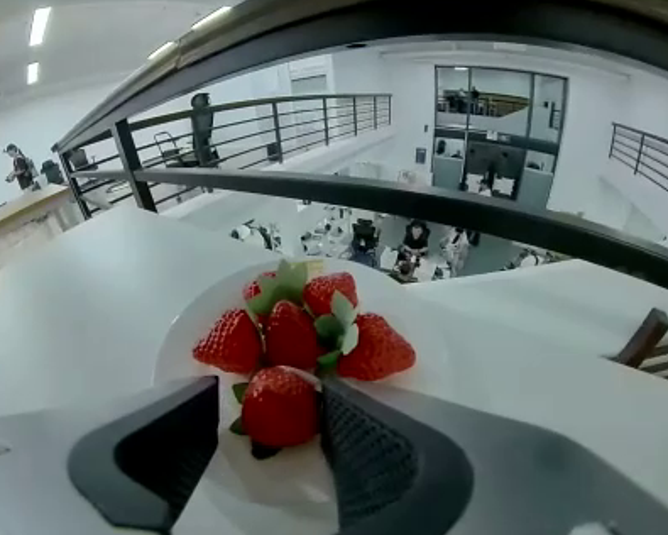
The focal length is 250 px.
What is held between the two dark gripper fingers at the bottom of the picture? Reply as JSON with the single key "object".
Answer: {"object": "strawberry"}
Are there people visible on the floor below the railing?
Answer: Yes, several people can be seen down on the lower level.
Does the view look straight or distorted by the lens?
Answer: It looks distorted, with straight things such as the railing appearing curved, as with a wide-angle lens.
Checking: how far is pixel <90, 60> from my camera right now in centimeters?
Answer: Around 283 cm
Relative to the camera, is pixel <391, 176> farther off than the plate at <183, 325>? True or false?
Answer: True
